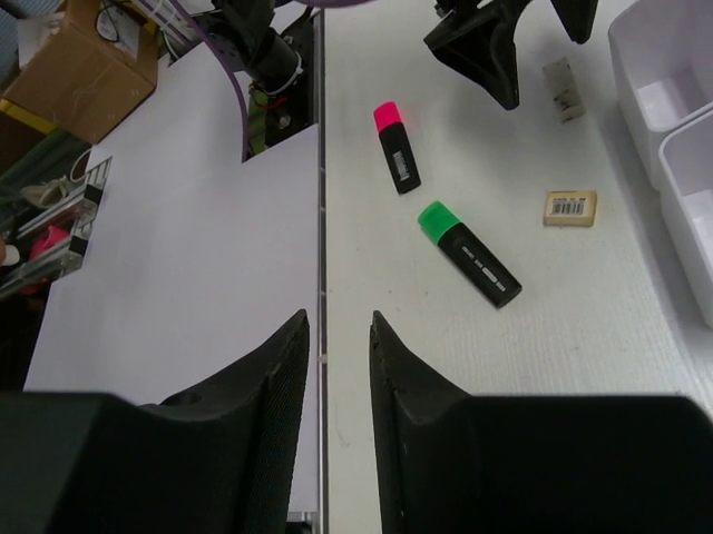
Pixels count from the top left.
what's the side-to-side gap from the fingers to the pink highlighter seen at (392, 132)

Right: 39 millimeters.

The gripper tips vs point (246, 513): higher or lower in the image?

Higher.

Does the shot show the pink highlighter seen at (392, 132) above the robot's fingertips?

Yes.

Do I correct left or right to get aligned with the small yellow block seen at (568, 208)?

Right.

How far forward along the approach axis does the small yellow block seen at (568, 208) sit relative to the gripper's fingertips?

148 millimeters.

